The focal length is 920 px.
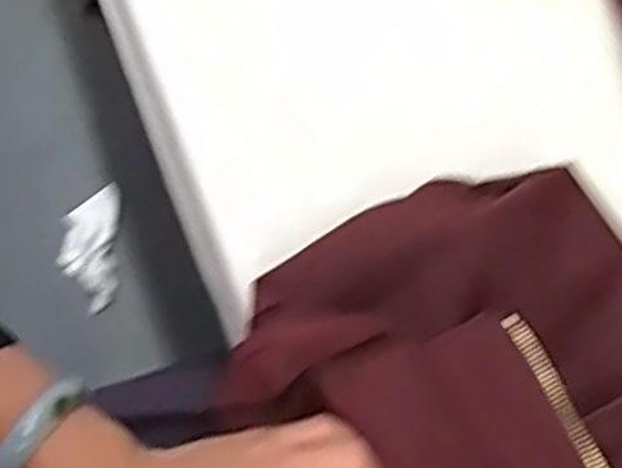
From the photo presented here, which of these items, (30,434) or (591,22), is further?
(591,22)

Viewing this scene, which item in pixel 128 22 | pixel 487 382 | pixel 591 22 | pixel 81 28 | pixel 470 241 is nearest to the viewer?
pixel 487 382

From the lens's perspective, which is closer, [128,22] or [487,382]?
[487,382]

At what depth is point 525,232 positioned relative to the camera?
16.91 inches

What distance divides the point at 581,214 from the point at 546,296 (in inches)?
1.83

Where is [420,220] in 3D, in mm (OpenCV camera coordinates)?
(51, -6, 431)

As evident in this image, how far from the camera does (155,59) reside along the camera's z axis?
56.0cm

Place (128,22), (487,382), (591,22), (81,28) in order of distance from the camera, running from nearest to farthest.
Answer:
(487,382) → (591,22) → (128,22) → (81,28)

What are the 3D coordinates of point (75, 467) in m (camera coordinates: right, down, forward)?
(-0.099, 0.098, 0.386)

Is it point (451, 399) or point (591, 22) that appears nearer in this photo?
point (451, 399)

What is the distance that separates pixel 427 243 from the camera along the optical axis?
1.389 ft

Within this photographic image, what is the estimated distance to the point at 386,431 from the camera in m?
0.388

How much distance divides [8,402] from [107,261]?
780 millimetres

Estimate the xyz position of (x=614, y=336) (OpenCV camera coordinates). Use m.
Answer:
(0.136, 0.046, 0.425)

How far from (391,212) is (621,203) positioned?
0.119 meters

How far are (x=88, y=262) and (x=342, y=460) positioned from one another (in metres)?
0.832

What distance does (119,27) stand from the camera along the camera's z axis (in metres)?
0.578

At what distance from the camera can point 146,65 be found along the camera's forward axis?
1.858 ft

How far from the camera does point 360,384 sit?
1.294ft

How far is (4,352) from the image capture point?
1.325 feet

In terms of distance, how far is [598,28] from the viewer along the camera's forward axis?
20.13 inches

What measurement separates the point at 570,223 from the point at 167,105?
253 mm

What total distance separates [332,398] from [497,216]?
4.44 inches
